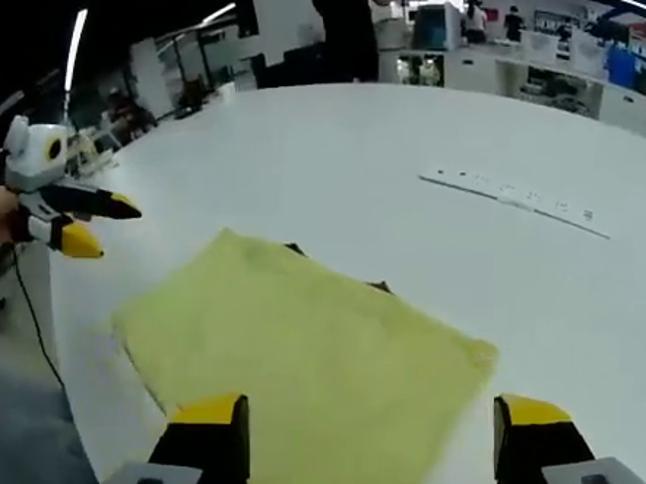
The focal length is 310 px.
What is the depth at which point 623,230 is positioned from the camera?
26.4 centimetres

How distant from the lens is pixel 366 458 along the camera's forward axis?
172 millimetres

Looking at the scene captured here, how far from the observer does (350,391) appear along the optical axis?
0.214m

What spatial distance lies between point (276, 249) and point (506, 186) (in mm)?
328

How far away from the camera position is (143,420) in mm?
228

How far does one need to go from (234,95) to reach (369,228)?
1.469 m

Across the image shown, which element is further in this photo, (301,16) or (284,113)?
(301,16)

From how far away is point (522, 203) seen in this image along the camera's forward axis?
1.142 ft

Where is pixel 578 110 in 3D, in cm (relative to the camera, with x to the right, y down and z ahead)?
(304.0, -174.9, 260.8)

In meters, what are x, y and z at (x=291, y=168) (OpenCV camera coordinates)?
(-0.059, -0.132, 0.552)

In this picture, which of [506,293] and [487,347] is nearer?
[487,347]

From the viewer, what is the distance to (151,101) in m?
4.836

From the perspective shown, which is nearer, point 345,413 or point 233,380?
point 345,413

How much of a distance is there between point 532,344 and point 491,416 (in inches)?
2.97

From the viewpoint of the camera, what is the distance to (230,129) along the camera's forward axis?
0.907 metres

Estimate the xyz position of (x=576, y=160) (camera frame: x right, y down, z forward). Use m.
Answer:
(0.456, -0.165, 0.415)

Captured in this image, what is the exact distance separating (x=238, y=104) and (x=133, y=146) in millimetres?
587

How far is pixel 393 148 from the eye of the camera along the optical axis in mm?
539

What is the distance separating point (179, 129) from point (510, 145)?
1.254 meters

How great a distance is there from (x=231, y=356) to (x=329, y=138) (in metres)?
0.505

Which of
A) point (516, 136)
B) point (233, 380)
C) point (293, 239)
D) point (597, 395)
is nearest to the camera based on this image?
point (597, 395)

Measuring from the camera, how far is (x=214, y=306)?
0.317 meters

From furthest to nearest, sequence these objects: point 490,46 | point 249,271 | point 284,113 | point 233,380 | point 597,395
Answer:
point 490,46 > point 284,113 > point 249,271 > point 233,380 > point 597,395
